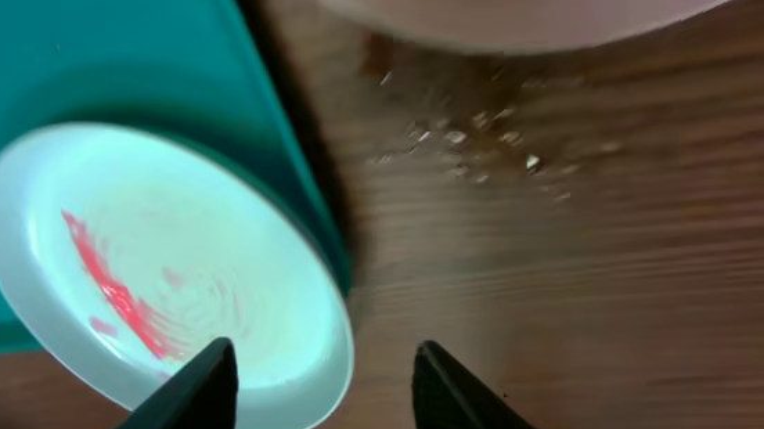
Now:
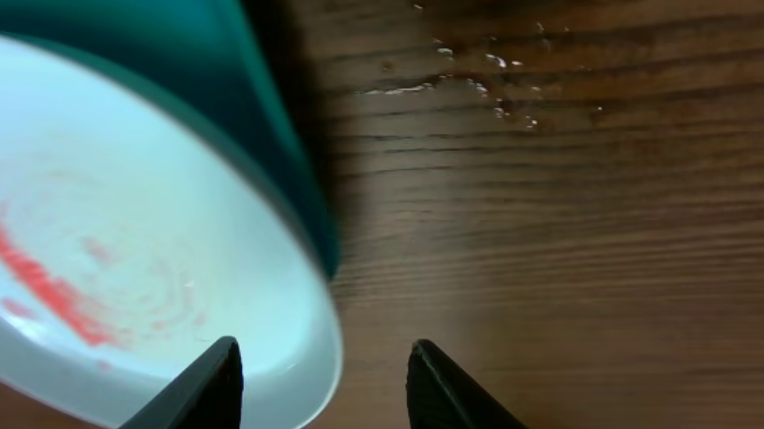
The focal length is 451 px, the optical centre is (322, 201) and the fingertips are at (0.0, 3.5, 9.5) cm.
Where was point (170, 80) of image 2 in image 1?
[230, 154]
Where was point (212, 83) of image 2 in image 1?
[257, 156]
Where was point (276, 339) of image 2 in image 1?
[304, 348]
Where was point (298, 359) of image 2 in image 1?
[320, 363]
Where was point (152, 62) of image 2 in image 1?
[218, 142]
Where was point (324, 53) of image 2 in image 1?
[335, 135]
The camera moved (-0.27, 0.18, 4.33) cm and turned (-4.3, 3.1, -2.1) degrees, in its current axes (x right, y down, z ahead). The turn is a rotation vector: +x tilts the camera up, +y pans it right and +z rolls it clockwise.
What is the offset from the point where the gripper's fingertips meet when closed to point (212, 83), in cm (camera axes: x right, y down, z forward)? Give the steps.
In image 1: (257, 156)
Lens distortion: small
Corrected for the turn = (257, 156) rotated by (4.3, -3.1, 2.1) degrees = (233, 118)
Shift in y = 118 - 83 = 35 px
Pixels from centre = 118 - 201 = -83 px
Depth = (focal length * move down - pixels from centre * move ahead) / shift = (451 * 0.18 - (-83) * 4.33) / 35 = (81.18 - (-359.39)) / 35 = 440.57 / 35 = 12.6 cm
Right of the camera = (x - centre x) * depth / focal length = (212 - 322) * 12.6 / 451 = -3.1 cm
Down from the camera = (y - centre y) * depth / focal length = (83 - 201) * 12.6 / 451 = -3.3 cm
Offset = (right, down, depth) - fingertips = (-3.1, -3.3, 12.6) - (0.0, 3.5, 9.5) = (-3.1, -6.8, 3.1) cm
Would the fingertips close on that exact spot? no
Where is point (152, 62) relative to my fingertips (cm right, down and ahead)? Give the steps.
In image 1: (218, 142)
Lens distortion: small
Corrected for the turn = (218, 142) rotated by (4.3, -3.1, 2.1) degrees = (193, 102)
Shift in x = 193 - 152 = 41 px
Pixels from centre = 193 - 322 = -129 px
Depth = (focal length * move right - pixels from centre * move ahead) / shift = (451 * (-0.27) - (-129) * 4.33) / 41 = (-121.77 - (-558.57)) / 41 = 436.8 / 41 = 10.7 cm
Right of the camera = (x - centre x) * depth / focal length = (152 - 322) * 10.7 / 451 = -4.0 cm
Down from the camera = (y - centre y) * depth / focal length = (62 - 201) * 10.7 / 451 = -3.3 cm
Offset = (right, down, depth) - fingertips = (-4.0, -3.3, 10.7) - (0.0, 3.5, 9.5) = (-4.0, -6.8, 1.2) cm
Would the fingertips close on that exact spot? no
